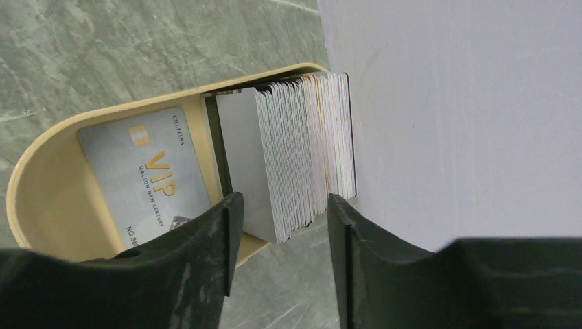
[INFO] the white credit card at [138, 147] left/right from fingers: left by 82 millimetres
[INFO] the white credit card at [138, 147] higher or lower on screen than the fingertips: higher
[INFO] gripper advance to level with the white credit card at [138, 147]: 30 millimetres
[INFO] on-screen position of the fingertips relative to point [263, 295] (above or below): above
